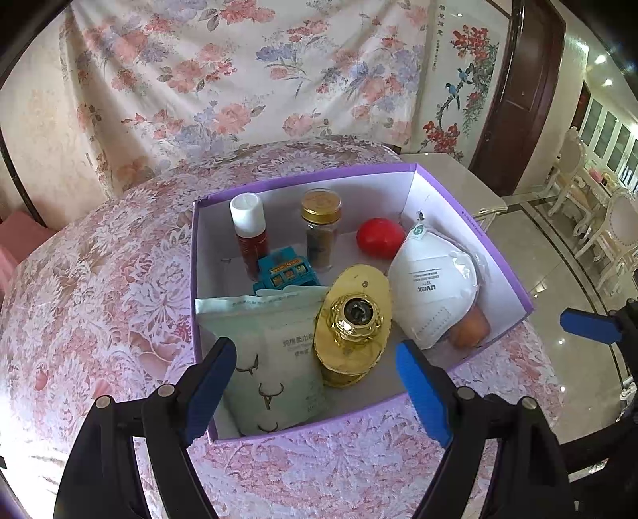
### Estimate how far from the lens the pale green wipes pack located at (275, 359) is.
17.8 cm

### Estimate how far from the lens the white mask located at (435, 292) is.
24.0 cm

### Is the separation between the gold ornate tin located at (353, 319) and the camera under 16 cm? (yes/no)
no

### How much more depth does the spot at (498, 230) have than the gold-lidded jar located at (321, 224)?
123.0 cm

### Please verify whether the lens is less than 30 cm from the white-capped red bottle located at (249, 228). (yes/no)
yes

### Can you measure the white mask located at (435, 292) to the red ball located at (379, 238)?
10.7 cm

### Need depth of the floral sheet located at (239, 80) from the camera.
54.0 cm

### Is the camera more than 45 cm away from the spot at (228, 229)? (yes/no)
no

